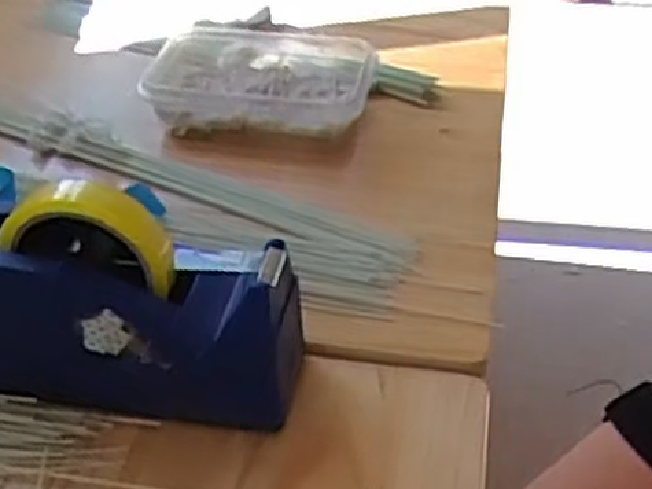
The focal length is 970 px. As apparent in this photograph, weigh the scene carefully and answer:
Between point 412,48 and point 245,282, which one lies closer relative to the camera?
point 245,282

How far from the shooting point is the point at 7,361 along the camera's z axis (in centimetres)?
55.3

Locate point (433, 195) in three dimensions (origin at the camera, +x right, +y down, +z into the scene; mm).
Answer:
(80, -36, 721)

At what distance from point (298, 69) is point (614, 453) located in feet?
1.84

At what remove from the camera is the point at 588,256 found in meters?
1.49

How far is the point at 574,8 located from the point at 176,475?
185.1 centimetres

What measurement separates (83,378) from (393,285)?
21.1 cm

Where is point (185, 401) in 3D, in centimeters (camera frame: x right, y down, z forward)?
(-7.9, 8.8, 54.5)

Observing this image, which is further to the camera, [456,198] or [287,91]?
[287,91]

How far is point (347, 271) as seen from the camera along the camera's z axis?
0.65 meters

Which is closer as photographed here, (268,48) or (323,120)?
(323,120)

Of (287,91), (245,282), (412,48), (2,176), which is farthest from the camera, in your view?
(412,48)

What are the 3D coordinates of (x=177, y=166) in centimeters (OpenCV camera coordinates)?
(-11.6, -6.1, 76.1)

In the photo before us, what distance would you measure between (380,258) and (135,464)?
0.22 metres

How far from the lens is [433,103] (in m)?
0.84

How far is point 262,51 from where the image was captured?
0.86 metres

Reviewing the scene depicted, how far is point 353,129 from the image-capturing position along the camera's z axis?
2.496ft

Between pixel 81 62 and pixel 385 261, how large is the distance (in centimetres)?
42.2

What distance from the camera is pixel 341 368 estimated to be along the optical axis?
1.953ft

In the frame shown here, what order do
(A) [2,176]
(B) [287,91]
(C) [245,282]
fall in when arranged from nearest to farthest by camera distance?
(C) [245,282] < (A) [2,176] < (B) [287,91]

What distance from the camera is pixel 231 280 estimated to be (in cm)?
52.4

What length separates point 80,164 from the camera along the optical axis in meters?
0.76

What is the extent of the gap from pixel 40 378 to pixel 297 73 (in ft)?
1.30
